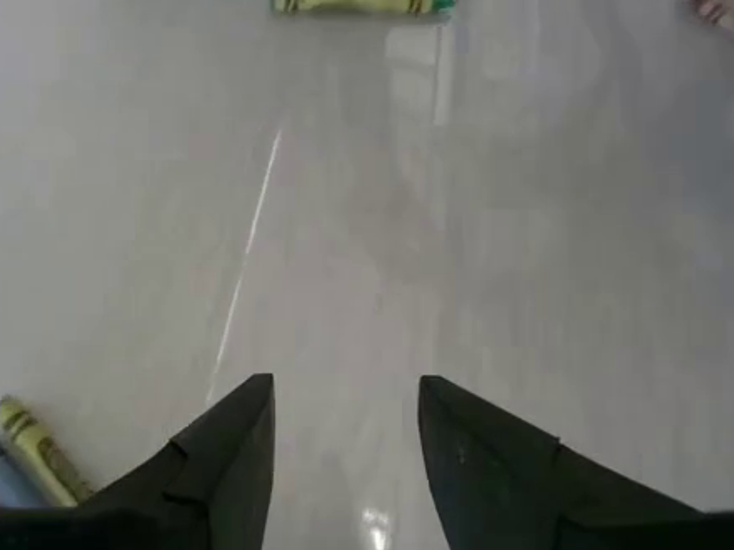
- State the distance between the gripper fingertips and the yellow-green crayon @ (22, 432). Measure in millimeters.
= 107
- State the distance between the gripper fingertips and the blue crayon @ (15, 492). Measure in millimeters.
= 107
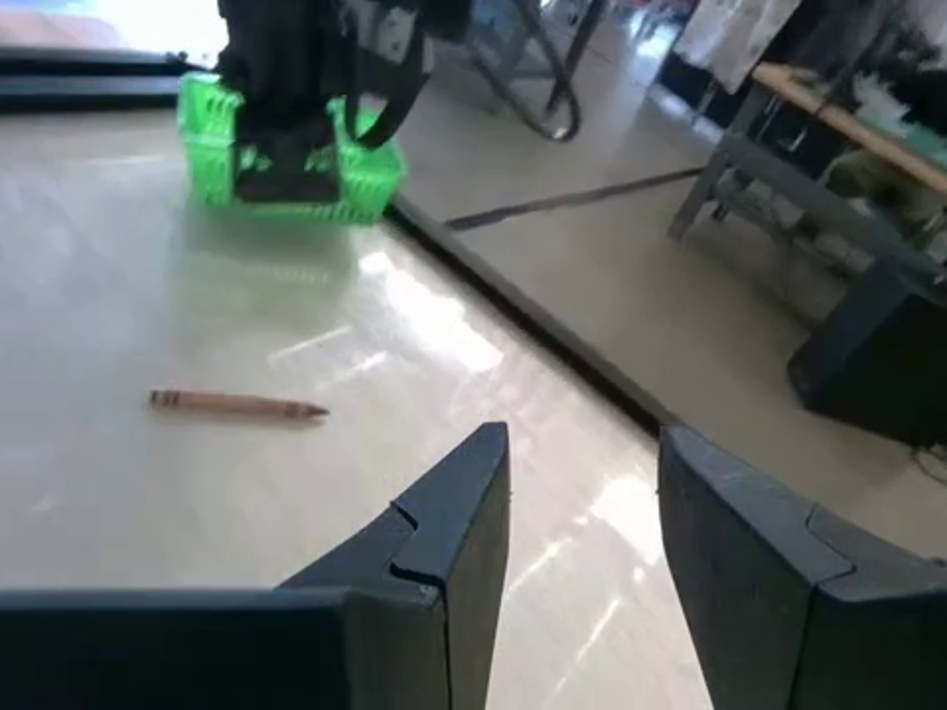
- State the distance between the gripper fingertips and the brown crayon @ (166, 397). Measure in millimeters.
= 313
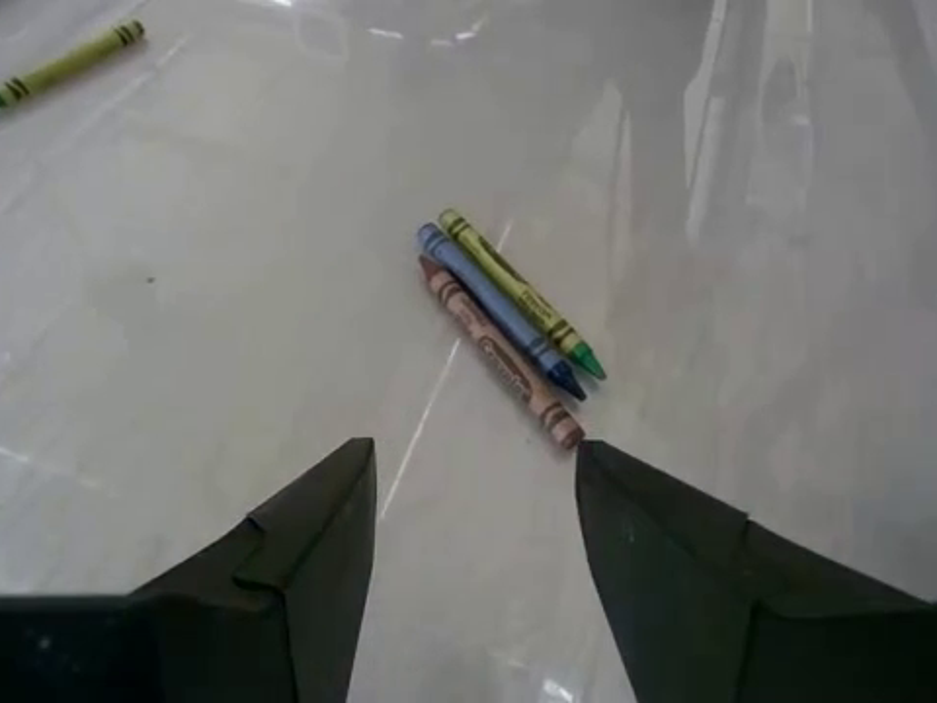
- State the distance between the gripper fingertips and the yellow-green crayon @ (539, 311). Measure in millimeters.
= 126
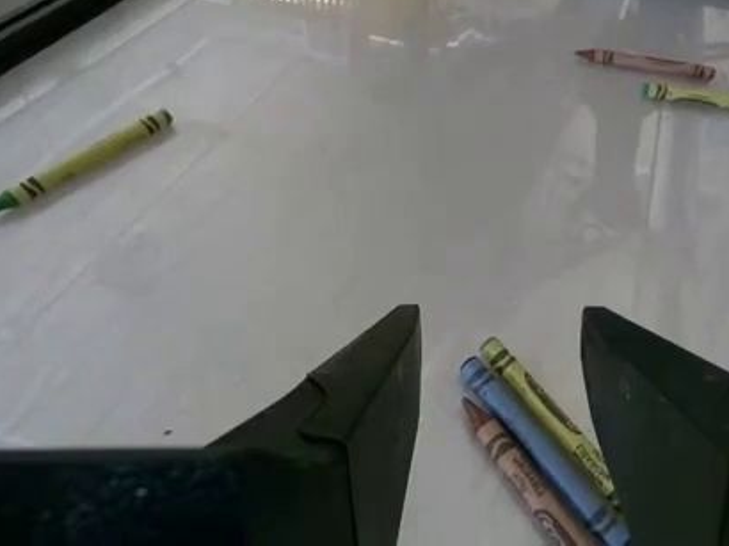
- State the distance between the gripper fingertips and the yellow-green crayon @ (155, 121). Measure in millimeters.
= 255
